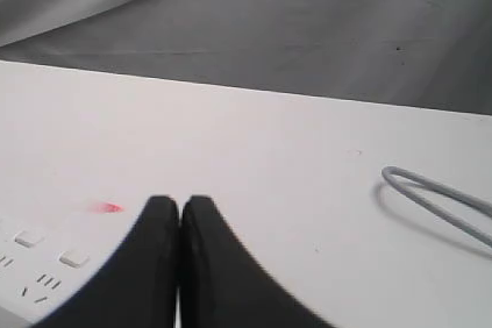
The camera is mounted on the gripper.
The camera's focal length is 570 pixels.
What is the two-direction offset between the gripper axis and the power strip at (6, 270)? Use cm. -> 10.6 cm left and 15.5 cm down
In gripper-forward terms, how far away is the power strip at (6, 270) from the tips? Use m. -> 0.210 m
